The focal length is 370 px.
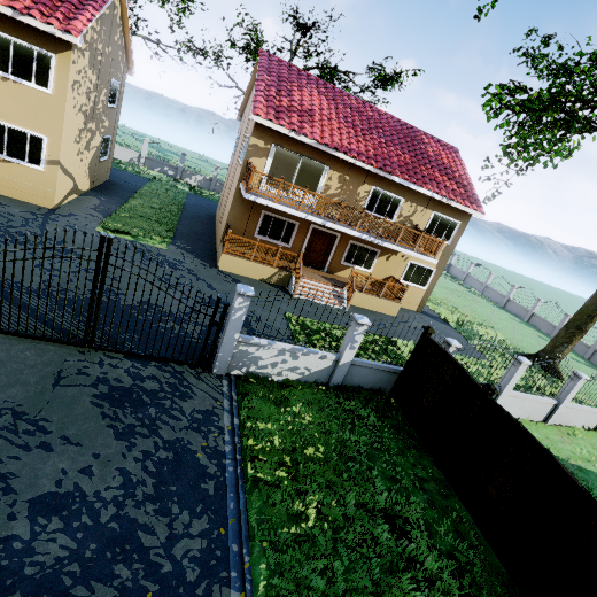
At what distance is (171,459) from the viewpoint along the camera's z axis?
6.91 m

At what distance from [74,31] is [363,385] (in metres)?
16.2

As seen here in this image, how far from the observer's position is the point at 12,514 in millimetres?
5216

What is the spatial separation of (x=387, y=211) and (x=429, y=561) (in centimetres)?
1657

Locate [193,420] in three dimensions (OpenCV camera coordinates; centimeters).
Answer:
(-226, 266, 799)

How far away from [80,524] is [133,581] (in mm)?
1171

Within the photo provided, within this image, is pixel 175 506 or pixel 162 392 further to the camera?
pixel 162 392

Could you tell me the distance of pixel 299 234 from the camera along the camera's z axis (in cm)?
1937

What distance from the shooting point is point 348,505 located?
711 centimetres

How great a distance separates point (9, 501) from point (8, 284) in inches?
278

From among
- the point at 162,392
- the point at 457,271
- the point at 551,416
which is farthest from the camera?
the point at 457,271

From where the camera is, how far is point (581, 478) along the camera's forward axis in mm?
10921

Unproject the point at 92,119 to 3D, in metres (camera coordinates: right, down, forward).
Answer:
(-10.19, -8.86, 19.03)

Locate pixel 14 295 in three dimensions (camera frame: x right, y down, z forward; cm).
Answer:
(-743, -6, 999)

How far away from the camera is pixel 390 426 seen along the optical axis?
393 inches

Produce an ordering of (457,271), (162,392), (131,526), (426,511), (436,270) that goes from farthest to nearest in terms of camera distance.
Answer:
(457,271), (436,270), (162,392), (426,511), (131,526)

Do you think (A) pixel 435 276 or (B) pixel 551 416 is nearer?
(B) pixel 551 416

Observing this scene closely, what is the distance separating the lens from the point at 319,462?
26.2 feet

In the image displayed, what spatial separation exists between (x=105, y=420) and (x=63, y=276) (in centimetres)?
654

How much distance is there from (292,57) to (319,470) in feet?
141

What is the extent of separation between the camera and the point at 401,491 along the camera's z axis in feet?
25.8

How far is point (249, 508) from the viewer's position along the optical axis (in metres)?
6.58

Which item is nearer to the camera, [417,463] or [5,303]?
[417,463]
